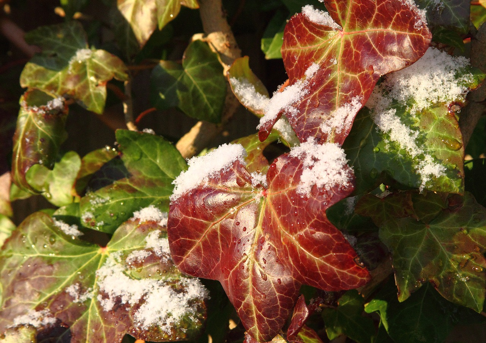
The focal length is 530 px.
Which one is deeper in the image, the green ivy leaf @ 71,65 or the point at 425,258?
The green ivy leaf @ 71,65
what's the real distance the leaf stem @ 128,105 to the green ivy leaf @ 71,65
0.8 in
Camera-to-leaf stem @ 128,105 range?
6.5 in
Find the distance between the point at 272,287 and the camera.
4.1 in
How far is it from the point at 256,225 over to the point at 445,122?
1.6 in
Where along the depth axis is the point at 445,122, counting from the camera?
4.0 in
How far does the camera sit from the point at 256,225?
4.2 in
